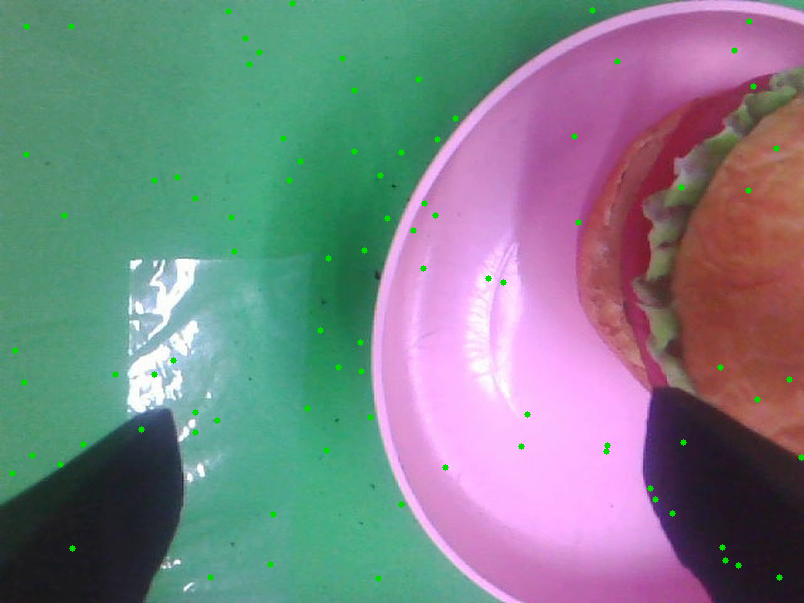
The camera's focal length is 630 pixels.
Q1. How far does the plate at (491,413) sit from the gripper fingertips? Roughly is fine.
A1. Roughly 11 centimetres.

